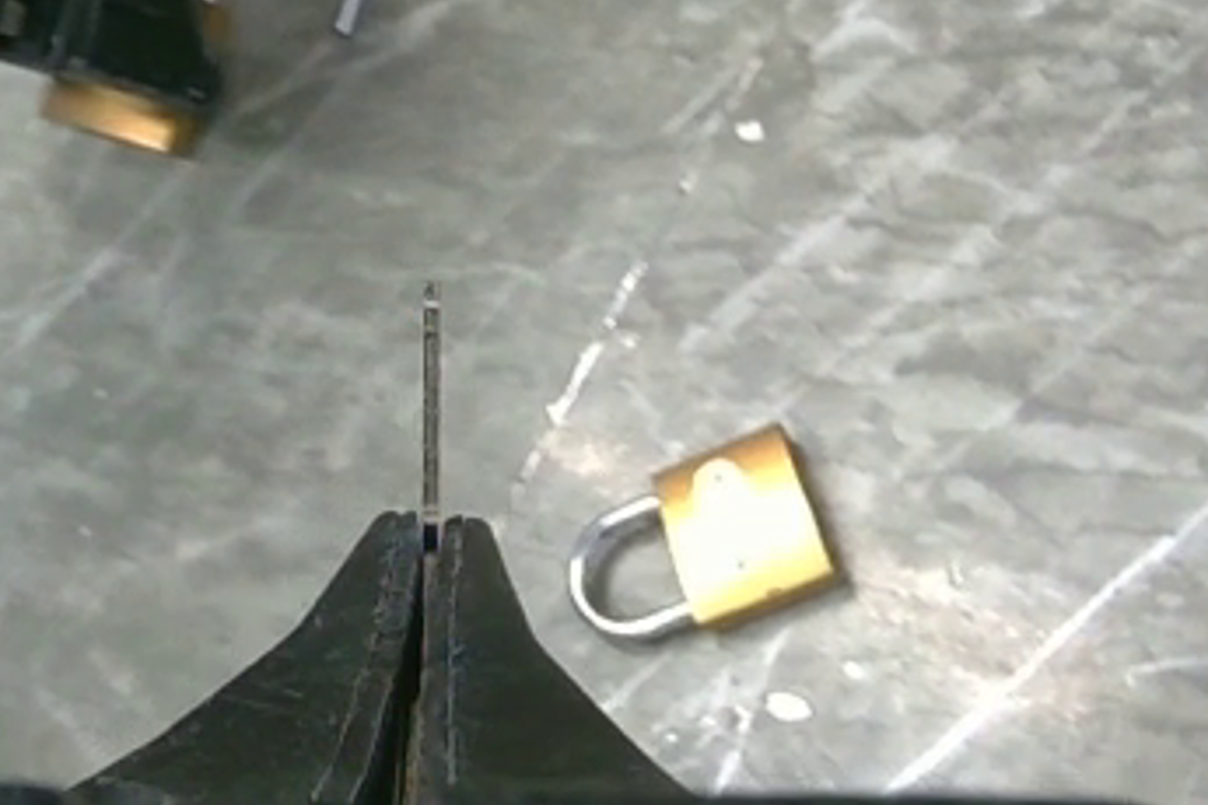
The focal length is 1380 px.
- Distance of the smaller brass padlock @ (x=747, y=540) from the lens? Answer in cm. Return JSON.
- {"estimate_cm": 28.8}
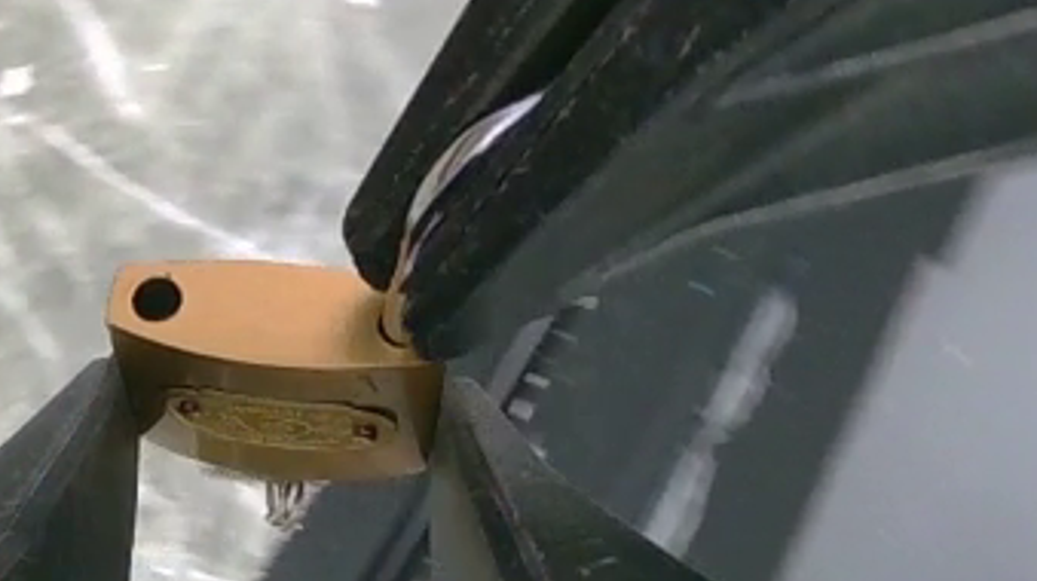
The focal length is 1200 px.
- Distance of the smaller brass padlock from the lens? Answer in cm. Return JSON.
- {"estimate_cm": 12.8}
